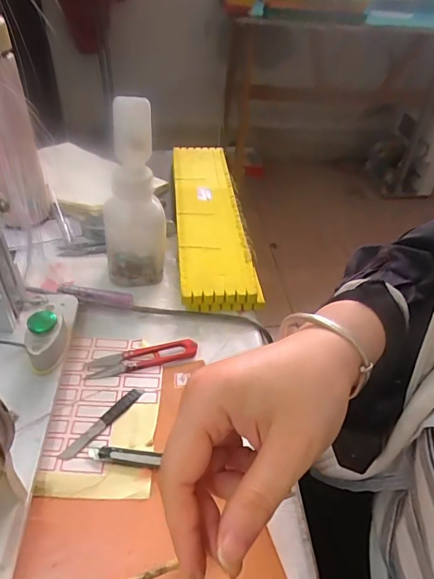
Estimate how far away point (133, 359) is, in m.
0.380
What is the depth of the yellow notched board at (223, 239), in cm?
54.5
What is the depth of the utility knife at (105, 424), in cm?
33.6
